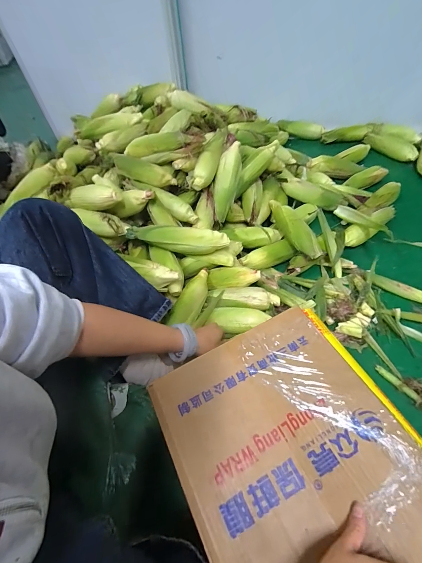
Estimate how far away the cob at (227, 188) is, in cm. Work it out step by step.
Edge pixels: (236, 140), (217, 222)
Real size ≈ 24.6 cm
Size in the image = √((236 - 217)² + (222 - 140)²) = 84 px
Focal length ≈ 260 px
Distance = focal length · real size / size in the image = 260 · 24.6 / 84 = 76.1 cm
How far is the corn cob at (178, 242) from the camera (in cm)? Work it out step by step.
Edge pixels: (127, 236), (230, 242)
Real size ≈ 27.3 cm
Size in the image = √((230 - 127)² + (242 - 236)²) = 103 px
Distance = focal length · real size / size in the image = 260 · 27.3 / 103 = 68.9 cm
